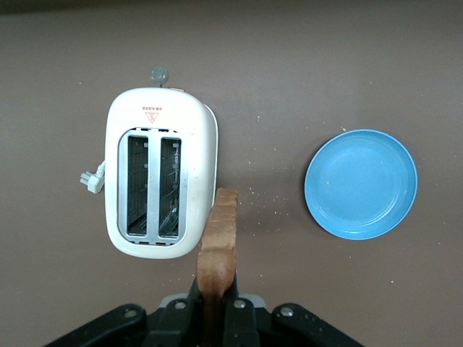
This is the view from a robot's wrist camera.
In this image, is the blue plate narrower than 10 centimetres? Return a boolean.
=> false
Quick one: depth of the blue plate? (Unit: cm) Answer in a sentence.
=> The depth is 50.8 centimetres.
